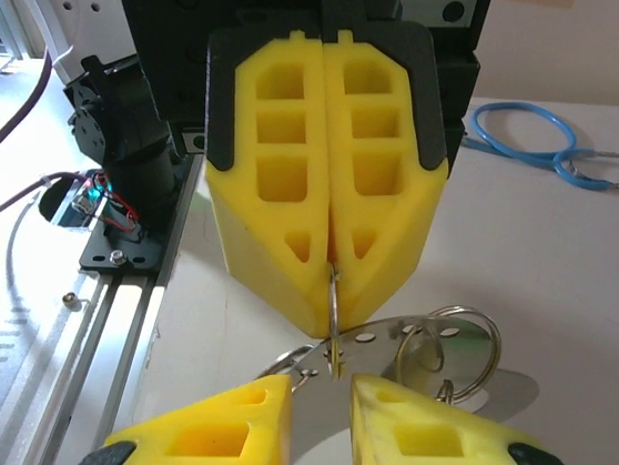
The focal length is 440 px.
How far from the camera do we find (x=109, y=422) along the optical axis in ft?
0.97

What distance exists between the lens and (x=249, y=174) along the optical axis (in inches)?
3.50

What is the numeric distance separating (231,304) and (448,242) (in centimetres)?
22.1

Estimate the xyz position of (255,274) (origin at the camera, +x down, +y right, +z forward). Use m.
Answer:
(0.009, -0.011, 0.093)

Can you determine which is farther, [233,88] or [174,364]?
[174,364]

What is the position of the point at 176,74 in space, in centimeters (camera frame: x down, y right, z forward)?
(-4.7, -4.0, 13.2)

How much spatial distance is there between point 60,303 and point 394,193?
35.0cm

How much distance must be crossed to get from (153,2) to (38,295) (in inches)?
12.87

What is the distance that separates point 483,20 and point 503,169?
16.88 inches

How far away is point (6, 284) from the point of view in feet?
1.21

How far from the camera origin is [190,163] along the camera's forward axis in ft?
1.61

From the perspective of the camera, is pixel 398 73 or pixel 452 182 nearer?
pixel 398 73

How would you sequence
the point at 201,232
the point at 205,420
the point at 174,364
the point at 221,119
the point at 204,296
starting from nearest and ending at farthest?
the point at 205,420
the point at 221,119
the point at 174,364
the point at 204,296
the point at 201,232

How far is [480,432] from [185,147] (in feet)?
0.43

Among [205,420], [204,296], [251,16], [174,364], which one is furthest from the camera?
[204,296]

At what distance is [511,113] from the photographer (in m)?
0.62

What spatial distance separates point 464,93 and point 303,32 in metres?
0.06

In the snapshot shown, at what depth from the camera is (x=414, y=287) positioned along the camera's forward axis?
1.281ft

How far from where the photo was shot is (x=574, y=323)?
0.37m

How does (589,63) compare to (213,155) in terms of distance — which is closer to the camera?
(213,155)

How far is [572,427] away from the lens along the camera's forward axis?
30.9cm

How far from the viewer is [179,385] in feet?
1.03

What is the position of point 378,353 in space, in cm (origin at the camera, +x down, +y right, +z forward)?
(2.8, 1.6, 10.1)
